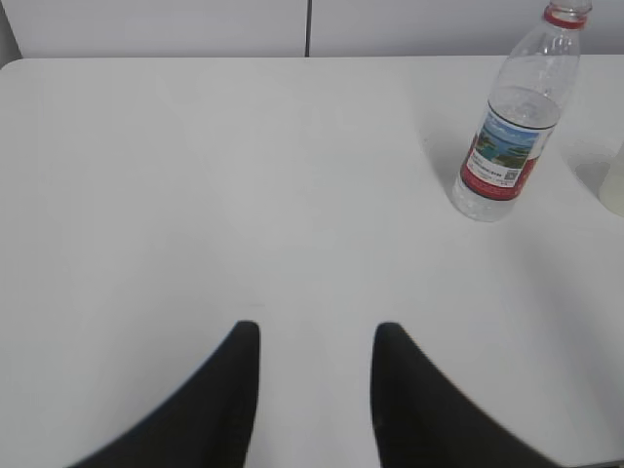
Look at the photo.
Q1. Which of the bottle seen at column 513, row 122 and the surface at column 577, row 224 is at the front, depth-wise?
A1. the bottle seen at column 513, row 122

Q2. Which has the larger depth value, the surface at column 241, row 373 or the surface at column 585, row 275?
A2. the surface at column 585, row 275

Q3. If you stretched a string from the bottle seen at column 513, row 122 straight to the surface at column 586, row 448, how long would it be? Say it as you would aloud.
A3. twenty-five centimetres

